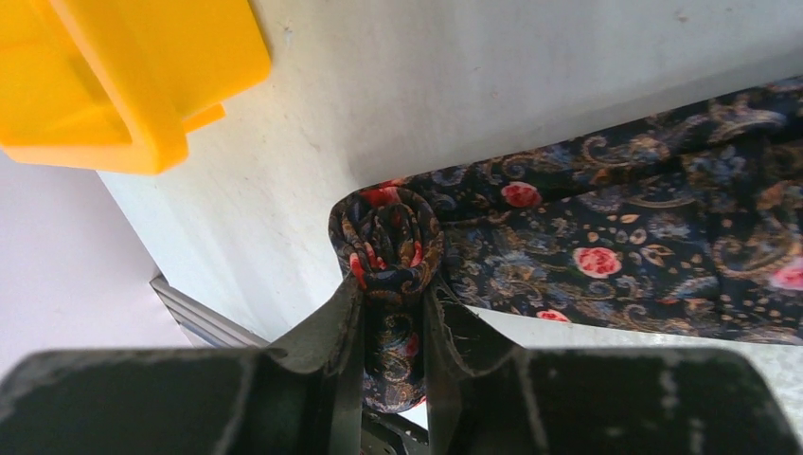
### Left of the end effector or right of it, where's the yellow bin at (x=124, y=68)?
left

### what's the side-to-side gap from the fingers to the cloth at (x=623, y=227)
right 2.3 inches

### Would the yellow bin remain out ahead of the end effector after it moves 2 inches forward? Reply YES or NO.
NO

